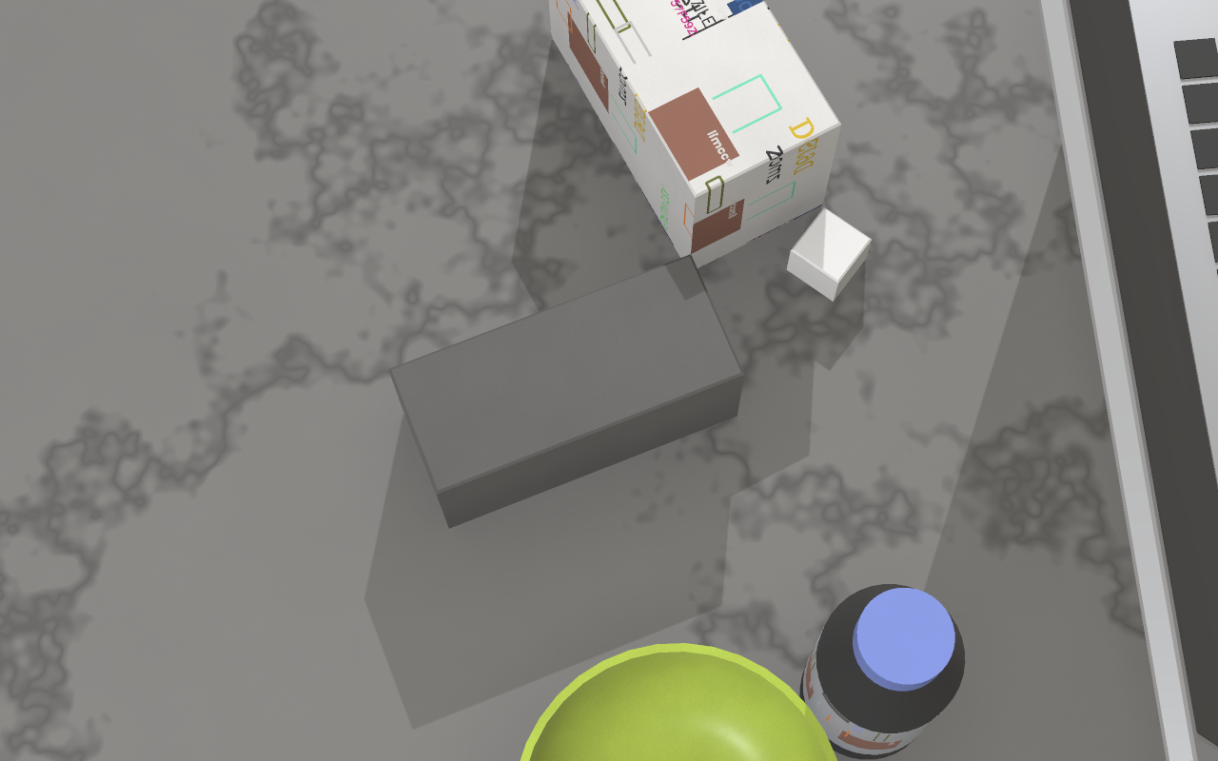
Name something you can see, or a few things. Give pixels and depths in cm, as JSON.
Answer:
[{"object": "block", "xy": [828, 254], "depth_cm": 77.0}]

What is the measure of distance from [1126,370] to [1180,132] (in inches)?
9.88

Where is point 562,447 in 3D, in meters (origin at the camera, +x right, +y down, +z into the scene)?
(-0.016, 0.023, 0.719)

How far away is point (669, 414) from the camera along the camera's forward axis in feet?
2.406

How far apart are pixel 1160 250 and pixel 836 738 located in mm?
204

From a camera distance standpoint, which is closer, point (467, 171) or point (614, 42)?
point (614, 42)

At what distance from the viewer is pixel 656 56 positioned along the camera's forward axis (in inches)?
28.93

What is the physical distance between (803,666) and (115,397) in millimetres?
276

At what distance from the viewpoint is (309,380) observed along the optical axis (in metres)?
0.779

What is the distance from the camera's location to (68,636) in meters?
0.751

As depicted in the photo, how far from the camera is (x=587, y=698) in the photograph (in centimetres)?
72.0

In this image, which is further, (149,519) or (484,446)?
(149,519)

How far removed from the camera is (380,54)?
2.690ft

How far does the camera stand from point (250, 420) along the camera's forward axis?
0.775 metres

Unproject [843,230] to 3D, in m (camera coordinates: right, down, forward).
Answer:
(0.088, -0.056, 0.772)

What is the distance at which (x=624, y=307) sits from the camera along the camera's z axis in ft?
2.398

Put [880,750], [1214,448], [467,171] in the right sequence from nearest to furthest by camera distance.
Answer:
[880,750] → [1214,448] → [467,171]

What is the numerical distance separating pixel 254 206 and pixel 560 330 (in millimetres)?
149
